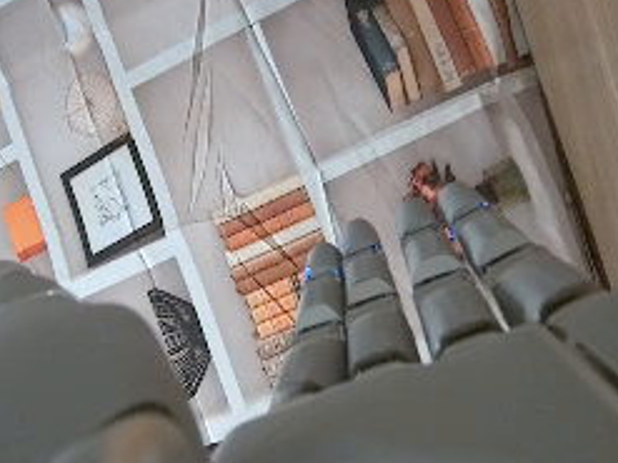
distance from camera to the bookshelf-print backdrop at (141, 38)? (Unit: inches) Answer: 23.6 inches
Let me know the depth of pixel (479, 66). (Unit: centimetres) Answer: 52.7 centimetres
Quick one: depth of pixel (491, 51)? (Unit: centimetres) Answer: 52.5 centimetres
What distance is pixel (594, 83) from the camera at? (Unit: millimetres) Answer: 413 millimetres
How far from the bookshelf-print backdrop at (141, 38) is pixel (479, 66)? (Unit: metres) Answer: 0.353 metres
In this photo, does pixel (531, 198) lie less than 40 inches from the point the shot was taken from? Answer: yes
